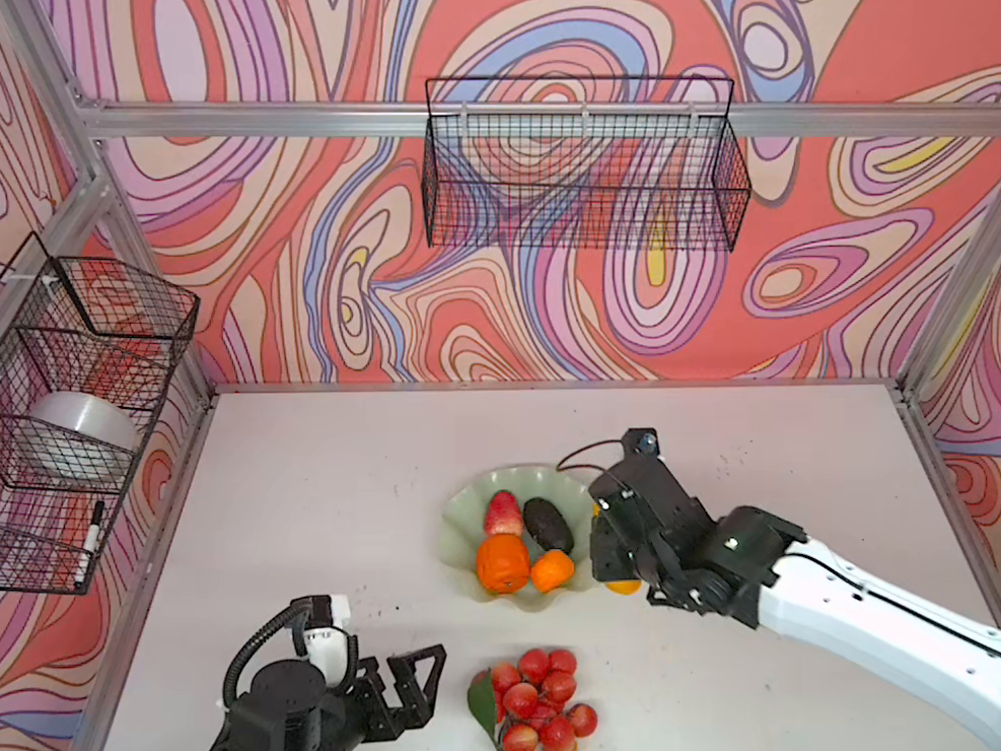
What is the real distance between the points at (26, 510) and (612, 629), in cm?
67.9
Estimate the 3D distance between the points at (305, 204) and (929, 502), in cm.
99.8
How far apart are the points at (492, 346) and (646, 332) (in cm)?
25.3
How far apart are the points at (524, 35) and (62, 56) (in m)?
0.539
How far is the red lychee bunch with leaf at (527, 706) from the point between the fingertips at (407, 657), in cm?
15.3
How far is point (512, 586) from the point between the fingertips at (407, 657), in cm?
22.1
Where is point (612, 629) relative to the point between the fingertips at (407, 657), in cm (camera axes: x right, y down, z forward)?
23.5, 1.7, 19.8
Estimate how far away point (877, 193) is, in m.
1.033
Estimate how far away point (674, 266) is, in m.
1.131
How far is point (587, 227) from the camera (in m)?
1.080
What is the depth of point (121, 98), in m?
0.910
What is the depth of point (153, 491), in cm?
112.1
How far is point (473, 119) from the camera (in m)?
0.905
